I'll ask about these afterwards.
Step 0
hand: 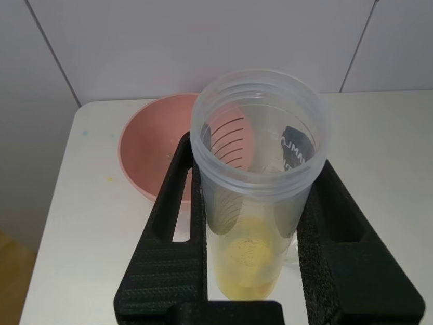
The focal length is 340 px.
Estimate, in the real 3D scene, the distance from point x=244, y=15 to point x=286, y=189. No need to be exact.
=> 35cm
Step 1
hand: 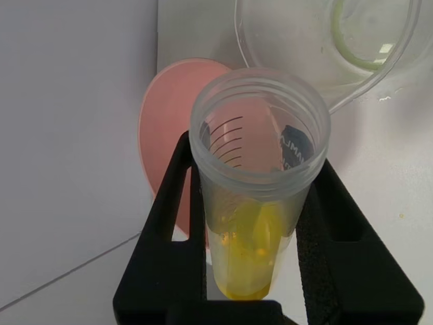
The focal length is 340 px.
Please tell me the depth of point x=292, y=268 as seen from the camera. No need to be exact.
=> 34cm
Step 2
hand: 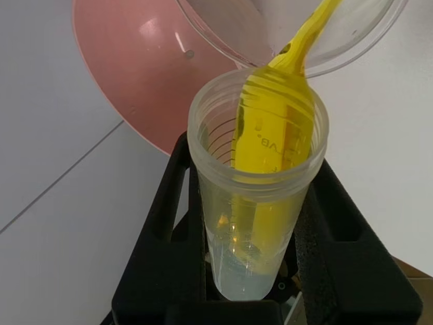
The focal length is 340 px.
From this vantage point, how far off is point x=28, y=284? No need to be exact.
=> 40cm
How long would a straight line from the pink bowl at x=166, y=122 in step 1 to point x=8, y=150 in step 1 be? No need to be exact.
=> 13cm
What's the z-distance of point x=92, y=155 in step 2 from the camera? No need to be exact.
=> 41cm
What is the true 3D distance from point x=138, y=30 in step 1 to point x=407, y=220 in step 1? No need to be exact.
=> 29cm
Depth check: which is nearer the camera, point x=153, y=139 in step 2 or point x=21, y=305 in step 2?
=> point x=153, y=139 in step 2
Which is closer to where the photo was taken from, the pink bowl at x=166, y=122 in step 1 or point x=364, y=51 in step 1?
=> point x=364, y=51 in step 1
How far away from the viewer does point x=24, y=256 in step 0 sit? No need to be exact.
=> 111cm
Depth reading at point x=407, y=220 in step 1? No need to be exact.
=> 25cm
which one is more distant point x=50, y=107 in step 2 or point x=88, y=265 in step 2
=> point x=88, y=265 in step 2
